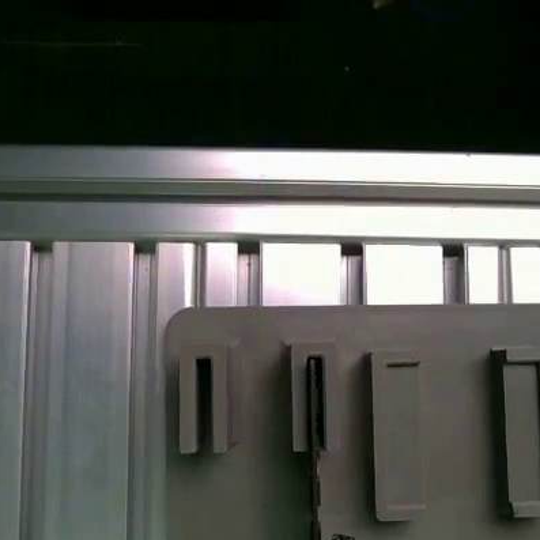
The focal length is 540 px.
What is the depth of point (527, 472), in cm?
18.8
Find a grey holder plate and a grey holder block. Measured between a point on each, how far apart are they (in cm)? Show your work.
Grey holder plate: at (488, 495), depth ≈ 19.6 cm
Grey holder block: at (521, 370), depth ≈ 19.1 cm
Difference in the image plane ≈ 4.7 cm
Depth difference = 19.6 - 19.1 = 0.5 cm
Straight-line distance = sqrt(difference in the image plane^2 + depth difference^2) = sqrt(4.7^2 + 0.5^2) = 4.7 cm
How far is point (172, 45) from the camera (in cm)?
97.4
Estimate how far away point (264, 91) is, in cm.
97.4
